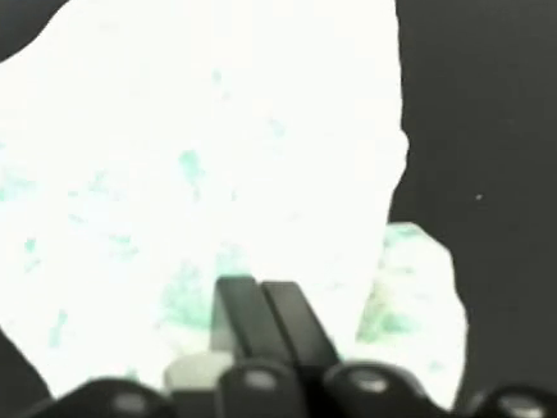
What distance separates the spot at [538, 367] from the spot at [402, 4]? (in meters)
0.174m.
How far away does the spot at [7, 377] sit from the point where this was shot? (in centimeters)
36.6cm.
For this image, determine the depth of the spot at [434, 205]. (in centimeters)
38.1cm.
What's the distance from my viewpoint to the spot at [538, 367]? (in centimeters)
42.7cm.
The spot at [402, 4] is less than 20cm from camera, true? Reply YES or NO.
NO.
